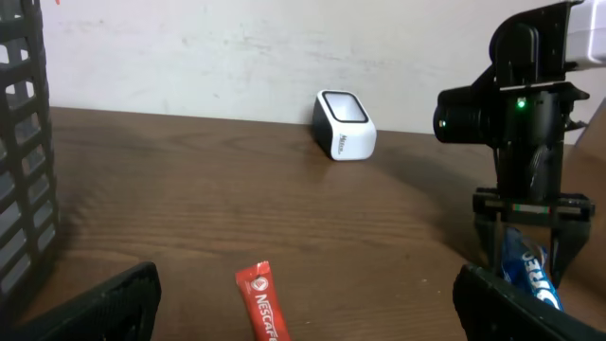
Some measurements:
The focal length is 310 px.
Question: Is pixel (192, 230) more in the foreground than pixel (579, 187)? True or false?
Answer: true

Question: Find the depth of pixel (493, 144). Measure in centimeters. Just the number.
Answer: 33.1

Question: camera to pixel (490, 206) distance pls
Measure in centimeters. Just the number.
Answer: 32.3

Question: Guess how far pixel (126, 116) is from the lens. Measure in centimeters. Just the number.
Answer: 53.5

